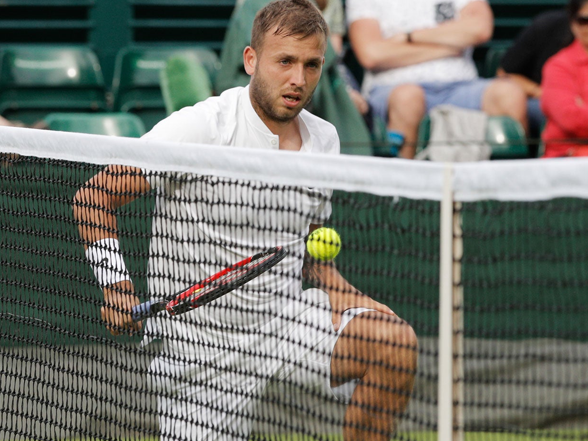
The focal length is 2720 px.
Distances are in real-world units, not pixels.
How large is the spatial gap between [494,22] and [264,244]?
10.5 m

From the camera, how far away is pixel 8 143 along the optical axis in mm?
8013

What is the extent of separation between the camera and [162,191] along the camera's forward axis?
7.98 metres

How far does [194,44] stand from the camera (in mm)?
17918

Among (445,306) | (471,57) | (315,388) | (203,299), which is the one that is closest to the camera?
(445,306)

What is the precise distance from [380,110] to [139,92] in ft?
5.81

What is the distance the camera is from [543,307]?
21.8ft

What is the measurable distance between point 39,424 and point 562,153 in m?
5.02

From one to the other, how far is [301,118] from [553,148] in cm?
572

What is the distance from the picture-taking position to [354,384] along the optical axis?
30.4 feet

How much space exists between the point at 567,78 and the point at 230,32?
191 centimetres

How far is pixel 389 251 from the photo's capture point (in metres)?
6.95

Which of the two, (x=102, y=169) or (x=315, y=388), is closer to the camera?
(x=102, y=169)

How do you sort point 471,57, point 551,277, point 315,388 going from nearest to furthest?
point 315,388
point 551,277
point 471,57

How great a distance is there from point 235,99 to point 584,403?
426 cm

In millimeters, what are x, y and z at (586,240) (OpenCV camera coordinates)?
(1389, 93, 12933)

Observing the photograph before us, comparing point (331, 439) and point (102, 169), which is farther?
point (331, 439)

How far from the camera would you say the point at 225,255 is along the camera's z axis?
27.5 feet

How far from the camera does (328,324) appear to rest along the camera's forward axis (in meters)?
7.93

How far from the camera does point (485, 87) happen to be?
1557cm

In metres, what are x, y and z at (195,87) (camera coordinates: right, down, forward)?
(-0.51, -0.70, 14.17)

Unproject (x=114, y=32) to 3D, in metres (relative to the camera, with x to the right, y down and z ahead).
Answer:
(-1.17, -1.23, 17.74)

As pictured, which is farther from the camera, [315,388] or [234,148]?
[315,388]
